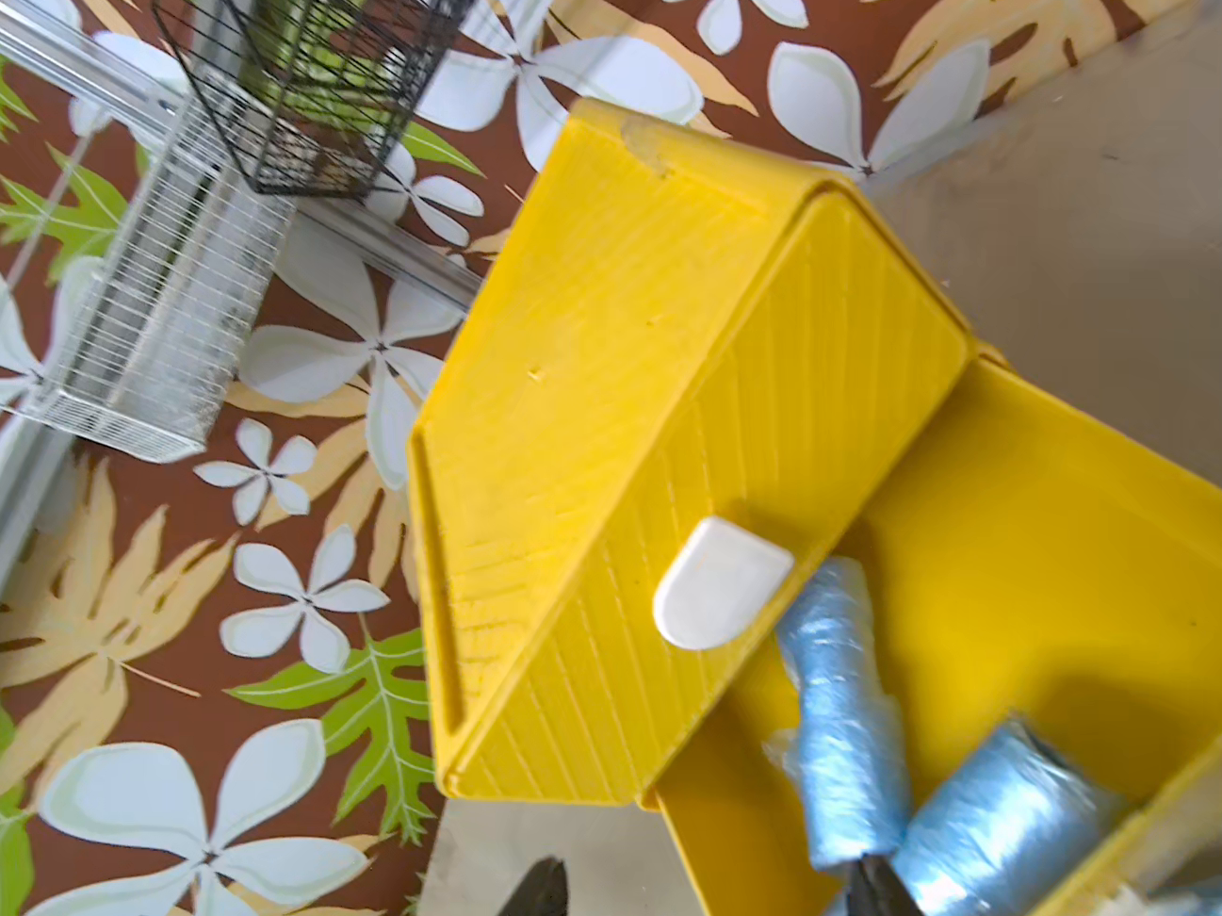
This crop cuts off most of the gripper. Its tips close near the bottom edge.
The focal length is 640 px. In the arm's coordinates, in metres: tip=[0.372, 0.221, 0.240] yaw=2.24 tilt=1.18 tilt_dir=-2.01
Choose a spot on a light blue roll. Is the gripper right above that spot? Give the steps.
Light blue roll: pixel (1018, 817)
Spot straight below the gripper: (1045, 905)
Gap right in the image ≈ 0.001 m
Gap up in the image ≈ 0.019 m
Image right, in the arm's axes = (cos(yaw), sin(yaw)) = (cos(2.24), sin(2.24)) = (-0.620, 0.784)
Image up, in the arm's axes = (-sin(yaw), cos(yaw)) = (-0.784, -0.620)
Move = gap right × image right + gap up × image up = 0.001 × (-0.620, 0.784) + 0.019 × (-0.784, -0.620) = (-0.016, -0.011) m
Goal = tip + move = (0.372, 0.221) + (-0.016, -0.011) = (0.356, 0.210) m
Length of the move = √((-0.016)² + (-0.011)²) = 0.019 m
Lined up (within 0.02 m)? 0.019 < 0.02, so yes
